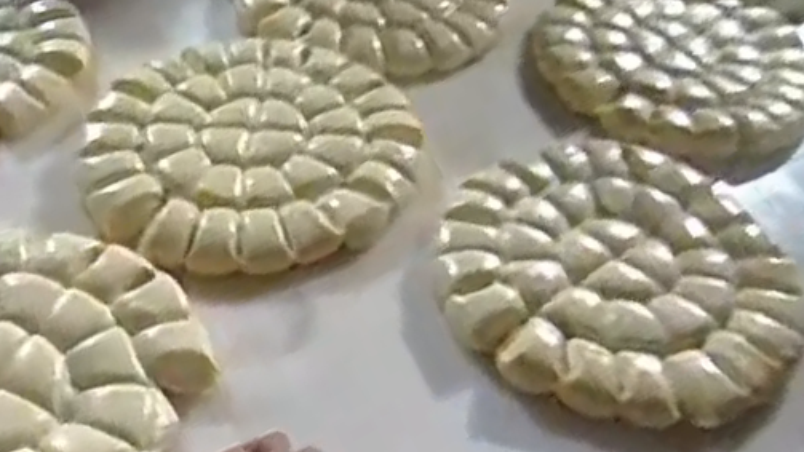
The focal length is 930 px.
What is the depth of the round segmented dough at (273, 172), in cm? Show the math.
Opposite edges: (81, 152), (422, 152)
Real span ~ 29.2 cm
Span in pixels = 422 - 81 = 341 px
Depth = focal length * real span / span in pixels = 930 * 29.2 / 341 = 79.6 cm
